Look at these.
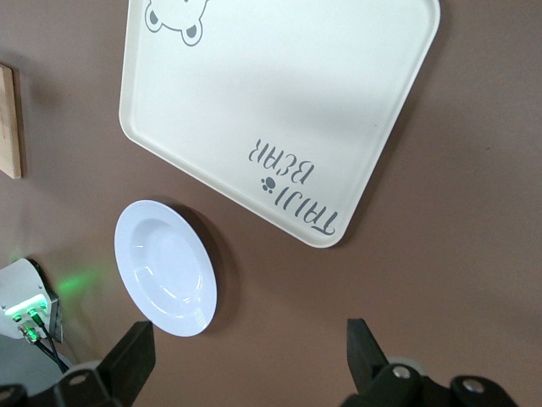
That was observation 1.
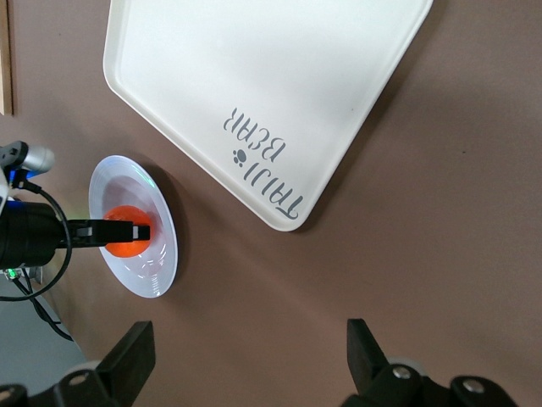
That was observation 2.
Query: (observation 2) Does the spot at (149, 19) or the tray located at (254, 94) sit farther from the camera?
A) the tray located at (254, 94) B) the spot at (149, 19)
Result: B
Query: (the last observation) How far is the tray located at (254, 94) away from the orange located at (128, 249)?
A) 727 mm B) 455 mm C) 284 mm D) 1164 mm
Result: C
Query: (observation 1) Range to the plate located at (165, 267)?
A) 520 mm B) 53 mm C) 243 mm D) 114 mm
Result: A
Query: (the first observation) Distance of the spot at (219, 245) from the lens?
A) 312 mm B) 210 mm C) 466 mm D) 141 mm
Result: C
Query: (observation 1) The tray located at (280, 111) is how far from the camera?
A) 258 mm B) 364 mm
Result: B
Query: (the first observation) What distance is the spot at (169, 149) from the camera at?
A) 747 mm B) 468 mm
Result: B
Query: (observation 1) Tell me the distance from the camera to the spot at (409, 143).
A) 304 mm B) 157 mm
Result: A
